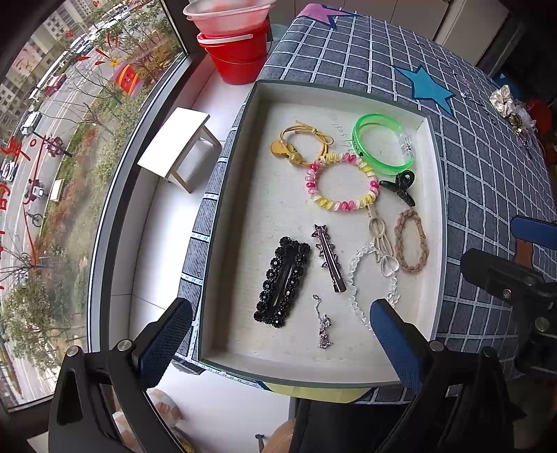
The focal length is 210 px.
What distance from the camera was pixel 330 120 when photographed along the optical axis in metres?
0.22

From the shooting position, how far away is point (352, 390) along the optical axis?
0.562 ft

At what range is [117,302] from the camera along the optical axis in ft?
2.24

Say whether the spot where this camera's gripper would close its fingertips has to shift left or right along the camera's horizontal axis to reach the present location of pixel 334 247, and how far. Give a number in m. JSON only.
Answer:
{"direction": "right", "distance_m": 0.050}

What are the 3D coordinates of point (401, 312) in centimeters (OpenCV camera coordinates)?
(12.2, 7.6, 18.4)

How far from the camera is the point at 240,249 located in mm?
201

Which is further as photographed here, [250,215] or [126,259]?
[126,259]

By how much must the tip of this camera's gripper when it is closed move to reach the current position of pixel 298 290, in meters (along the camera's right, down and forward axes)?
(0.016, 0.013, 0.062)

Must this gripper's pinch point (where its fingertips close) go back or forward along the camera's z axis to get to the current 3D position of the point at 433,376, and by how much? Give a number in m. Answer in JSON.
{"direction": "back", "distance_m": 0.084}

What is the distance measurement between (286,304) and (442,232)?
0.17 m

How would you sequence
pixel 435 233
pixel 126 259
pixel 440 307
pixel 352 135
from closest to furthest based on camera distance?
pixel 440 307
pixel 435 233
pixel 352 135
pixel 126 259

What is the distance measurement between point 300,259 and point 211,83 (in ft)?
4.03

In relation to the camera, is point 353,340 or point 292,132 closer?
point 353,340

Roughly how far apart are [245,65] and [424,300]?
3.640ft

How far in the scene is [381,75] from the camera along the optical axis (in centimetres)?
23.6

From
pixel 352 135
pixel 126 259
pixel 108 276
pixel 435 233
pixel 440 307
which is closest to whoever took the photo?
pixel 440 307

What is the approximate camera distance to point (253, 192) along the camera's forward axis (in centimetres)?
20.9

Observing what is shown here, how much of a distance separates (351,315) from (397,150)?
191 millimetres

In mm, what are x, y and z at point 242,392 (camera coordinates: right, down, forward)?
(-155, 615, 685)

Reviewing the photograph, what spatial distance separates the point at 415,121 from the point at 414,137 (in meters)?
0.02

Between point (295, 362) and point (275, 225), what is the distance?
0.13m

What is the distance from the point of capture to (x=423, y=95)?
230mm

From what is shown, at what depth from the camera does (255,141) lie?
8.56 inches

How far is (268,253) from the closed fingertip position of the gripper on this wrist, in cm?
7.2

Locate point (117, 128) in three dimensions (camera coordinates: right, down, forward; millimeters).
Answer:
(-682, -458, 617)

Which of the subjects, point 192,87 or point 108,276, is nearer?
point 108,276

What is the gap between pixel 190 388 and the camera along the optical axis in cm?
69.0
